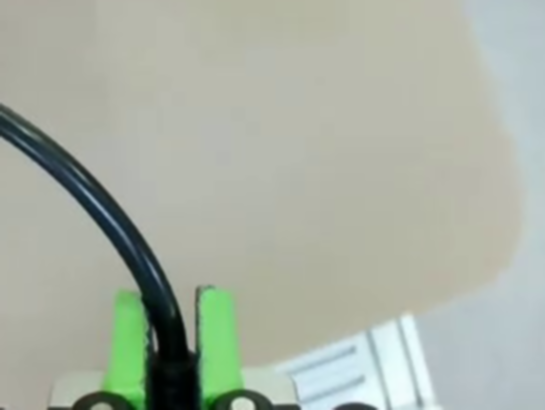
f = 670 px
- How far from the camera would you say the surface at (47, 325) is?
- 42.8 centimeters.
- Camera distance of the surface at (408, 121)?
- 46.6 centimeters.
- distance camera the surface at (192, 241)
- 44.3 centimeters.
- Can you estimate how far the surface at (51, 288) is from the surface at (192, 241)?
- 9.9 centimeters.
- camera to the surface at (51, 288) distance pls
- 42.8 centimeters.
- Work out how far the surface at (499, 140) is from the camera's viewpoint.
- 47.7 centimeters.
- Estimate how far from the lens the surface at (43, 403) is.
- 42.7 centimeters.
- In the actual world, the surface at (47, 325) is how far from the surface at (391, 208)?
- 24.7 centimeters.
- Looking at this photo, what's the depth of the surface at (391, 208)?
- 46.4 centimeters.
